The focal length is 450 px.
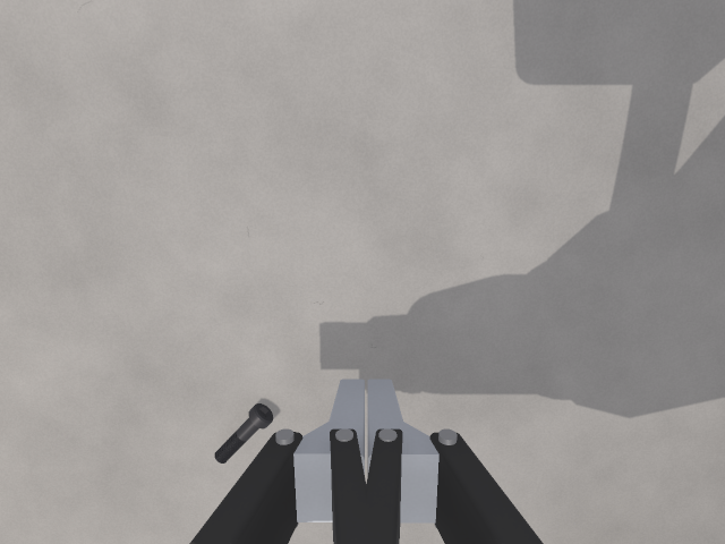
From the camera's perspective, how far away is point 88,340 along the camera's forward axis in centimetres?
17.1

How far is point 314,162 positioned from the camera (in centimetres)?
15.3

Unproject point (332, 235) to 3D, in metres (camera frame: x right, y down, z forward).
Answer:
(-0.011, -0.013, 0.159)

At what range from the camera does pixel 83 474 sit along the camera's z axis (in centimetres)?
18.6

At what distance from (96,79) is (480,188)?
0.133 metres

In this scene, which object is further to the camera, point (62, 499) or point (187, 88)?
point (62, 499)

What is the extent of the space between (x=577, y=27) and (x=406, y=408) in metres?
0.144

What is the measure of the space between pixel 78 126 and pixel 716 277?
0.751ft

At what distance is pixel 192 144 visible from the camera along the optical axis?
0.500ft

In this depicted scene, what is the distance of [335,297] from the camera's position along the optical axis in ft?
0.542

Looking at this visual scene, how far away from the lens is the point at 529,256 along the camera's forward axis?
16.0cm

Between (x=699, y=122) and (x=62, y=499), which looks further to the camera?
(x=62, y=499)

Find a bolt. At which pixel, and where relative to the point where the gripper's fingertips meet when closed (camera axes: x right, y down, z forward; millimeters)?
[245,431], offset (-46, 16, 23)

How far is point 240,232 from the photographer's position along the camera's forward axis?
0.524ft

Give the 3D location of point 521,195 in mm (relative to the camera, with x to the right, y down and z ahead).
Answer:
(55, -26, 155)

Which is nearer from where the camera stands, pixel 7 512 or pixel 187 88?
pixel 187 88

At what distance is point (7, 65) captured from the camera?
0.147 meters

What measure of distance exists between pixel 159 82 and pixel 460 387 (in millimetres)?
152
